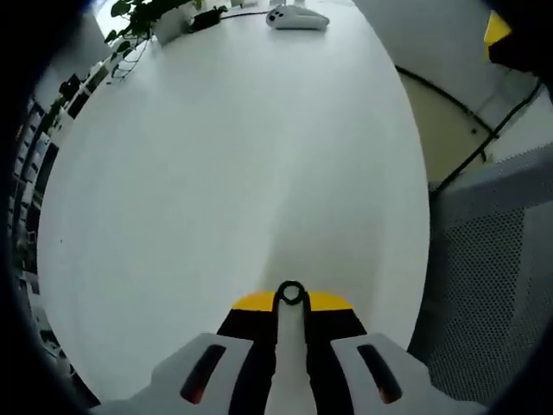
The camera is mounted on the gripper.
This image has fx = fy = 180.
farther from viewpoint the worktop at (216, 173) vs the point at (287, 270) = The worktop at (216, 173).
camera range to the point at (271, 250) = 13.9 centimeters.
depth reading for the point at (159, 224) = 14.6 centimeters.
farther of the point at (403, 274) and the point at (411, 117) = The point at (411, 117).
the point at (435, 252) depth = 13.4 centimeters.
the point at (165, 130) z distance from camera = 17.7 centimeters.
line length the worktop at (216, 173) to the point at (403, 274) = 19.1 centimeters.
